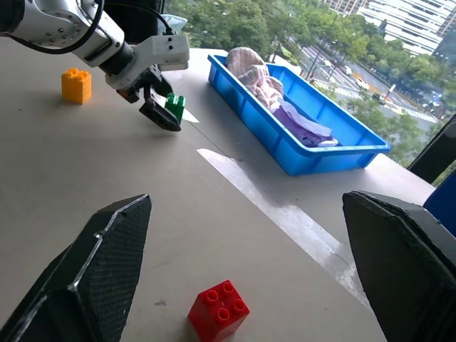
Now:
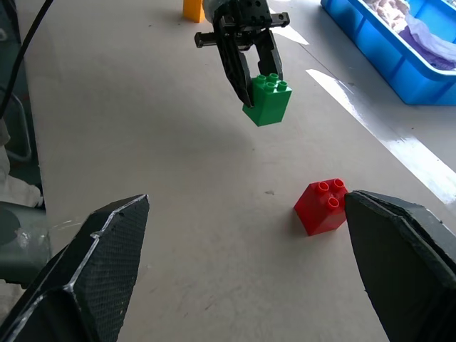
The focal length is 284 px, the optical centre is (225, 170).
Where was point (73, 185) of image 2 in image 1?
out of view
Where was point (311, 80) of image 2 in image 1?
[202, 160]
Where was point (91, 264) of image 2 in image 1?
on the gripper
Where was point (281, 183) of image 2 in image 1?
[173, 289]
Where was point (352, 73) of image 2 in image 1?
[240, 149]
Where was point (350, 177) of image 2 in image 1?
[244, 264]
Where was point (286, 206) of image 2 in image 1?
[180, 317]
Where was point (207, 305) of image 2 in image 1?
out of view
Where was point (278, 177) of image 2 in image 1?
[170, 281]
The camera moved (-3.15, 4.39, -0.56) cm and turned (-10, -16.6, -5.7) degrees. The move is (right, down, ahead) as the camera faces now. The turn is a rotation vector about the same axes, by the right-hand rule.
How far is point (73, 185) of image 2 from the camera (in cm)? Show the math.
Match in image 1: out of view, so can't triangulate
Depth by eye ≈ 22.4 cm
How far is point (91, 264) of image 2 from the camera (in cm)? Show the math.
Match in image 1: it moves with the camera, so can't triangulate
Depth by eye ≈ 6.2 cm
